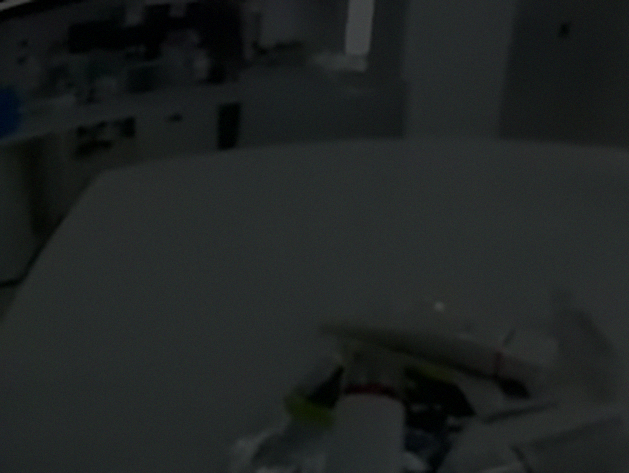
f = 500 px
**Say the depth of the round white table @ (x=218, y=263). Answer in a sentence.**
Along the camera's viewing axis, the round white table @ (x=218, y=263) is 55.0 cm out.

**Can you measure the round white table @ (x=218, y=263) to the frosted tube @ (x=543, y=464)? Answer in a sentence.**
Going straight from the round white table @ (x=218, y=263) to the frosted tube @ (x=543, y=464) covers 40.9 cm.

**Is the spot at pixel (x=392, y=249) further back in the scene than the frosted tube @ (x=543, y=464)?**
yes

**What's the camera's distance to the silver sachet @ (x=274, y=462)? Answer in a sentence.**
From where the picture was taken, the silver sachet @ (x=274, y=462) is about 27.3 cm away.

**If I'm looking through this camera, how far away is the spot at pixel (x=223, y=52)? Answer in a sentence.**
The distance between the lens and the spot at pixel (x=223, y=52) is 394.7 cm.

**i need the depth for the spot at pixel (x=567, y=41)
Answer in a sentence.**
The z-distance from the camera to the spot at pixel (x=567, y=41) is 285.0 cm.

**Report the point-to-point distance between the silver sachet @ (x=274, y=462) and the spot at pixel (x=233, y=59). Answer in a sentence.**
The actual distance between the silver sachet @ (x=274, y=462) and the spot at pixel (x=233, y=59) is close to 409.9 cm.

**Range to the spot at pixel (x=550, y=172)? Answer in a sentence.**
Measured from the camera, the spot at pixel (x=550, y=172) is 93.4 cm away.

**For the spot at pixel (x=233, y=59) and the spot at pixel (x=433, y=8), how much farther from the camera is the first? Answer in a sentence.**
The spot at pixel (x=233, y=59) sits deeper in the scene than the spot at pixel (x=433, y=8), by 141.5 cm.

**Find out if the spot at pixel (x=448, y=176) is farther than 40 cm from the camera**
yes

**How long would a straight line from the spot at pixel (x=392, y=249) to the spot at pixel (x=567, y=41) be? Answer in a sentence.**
The distance separating the spot at pixel (x=392, y=249) and the spot at pixel (x=567, y=41) is roughly 306.3 cm.

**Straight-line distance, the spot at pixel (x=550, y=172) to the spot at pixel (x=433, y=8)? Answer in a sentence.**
The distance from the spot at pixel (x=550, y=172) to the spot at pixel (x=433, y=8) is 200.2 cm.

